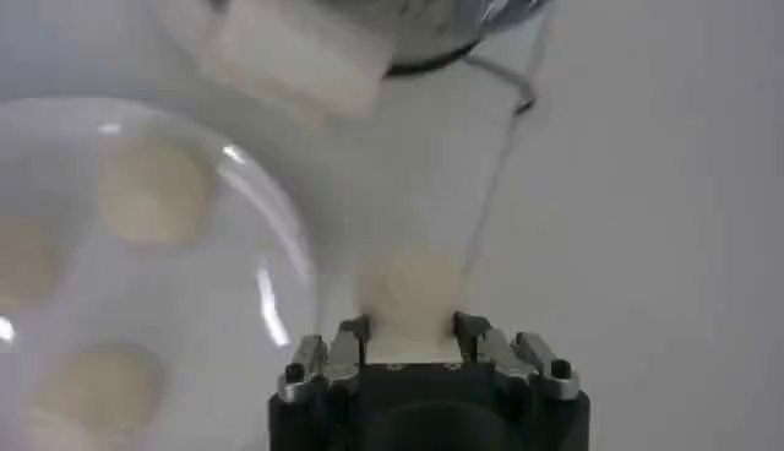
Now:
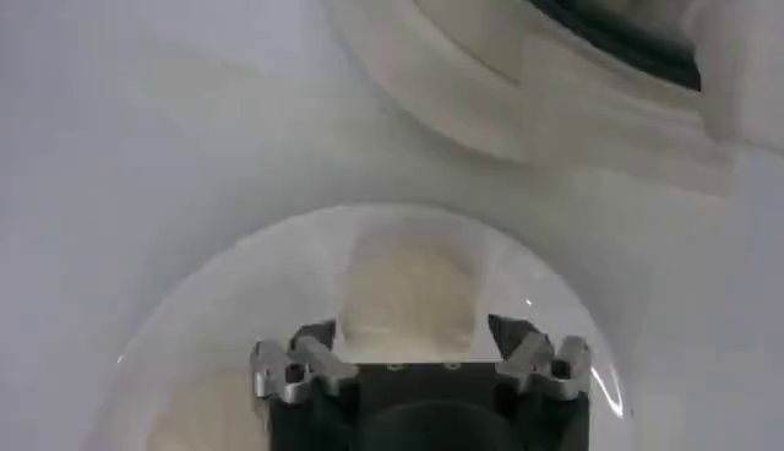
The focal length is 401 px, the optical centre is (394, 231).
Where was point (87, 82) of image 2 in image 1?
out of view
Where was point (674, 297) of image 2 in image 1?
[392, 207]
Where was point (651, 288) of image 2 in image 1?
[375, 198]
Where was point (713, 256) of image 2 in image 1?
[424, 185]
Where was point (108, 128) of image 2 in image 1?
out of view
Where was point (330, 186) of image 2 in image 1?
[117, 73]
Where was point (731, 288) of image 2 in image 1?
[434, 209]
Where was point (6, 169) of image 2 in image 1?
out of view
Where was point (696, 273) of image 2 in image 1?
[410, 194]
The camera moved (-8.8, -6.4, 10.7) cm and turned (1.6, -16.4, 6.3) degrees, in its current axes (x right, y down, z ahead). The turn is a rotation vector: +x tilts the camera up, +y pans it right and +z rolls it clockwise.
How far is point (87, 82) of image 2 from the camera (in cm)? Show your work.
Same point in image 1: out of view, so can't triangulate
Depth ≈ 22.1 cm
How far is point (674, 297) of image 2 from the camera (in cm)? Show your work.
Same point in image 1: (392, 207)
Lens distortion: small
Corrected for the turn = (392, 207) rotated by (-1.6, 16.4, -6.3) degrees = (507, 211)
Shift in x = 507 − 674 = -167 px
Pixels from centre = 507 − 394 = 113 px
Depth = (focal length × move right − pixels from centre × move ahead) / shift = (401 × (-8.8) − 113 × 10.7) / (-167) = (-3528.8 − 1209.1) / (-167) = -4737.9 / (-167) = 28.4 cm
